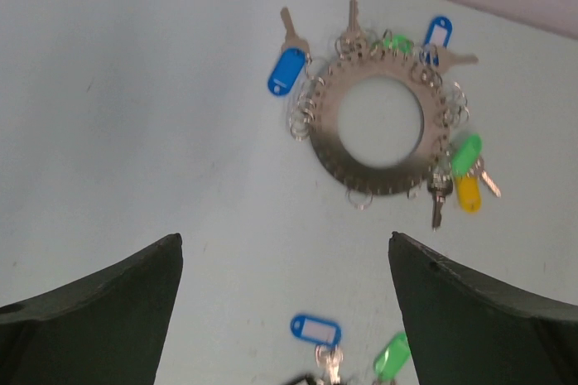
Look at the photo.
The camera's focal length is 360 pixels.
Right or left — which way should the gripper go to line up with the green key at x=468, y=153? right
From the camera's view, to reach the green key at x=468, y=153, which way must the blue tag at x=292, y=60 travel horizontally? right
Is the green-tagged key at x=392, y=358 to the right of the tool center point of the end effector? yes
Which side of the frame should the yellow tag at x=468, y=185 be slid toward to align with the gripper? left
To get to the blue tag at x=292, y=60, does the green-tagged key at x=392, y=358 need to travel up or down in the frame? up
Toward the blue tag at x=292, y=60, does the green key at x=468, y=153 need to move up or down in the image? up
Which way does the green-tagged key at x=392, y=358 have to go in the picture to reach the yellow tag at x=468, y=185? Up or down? up
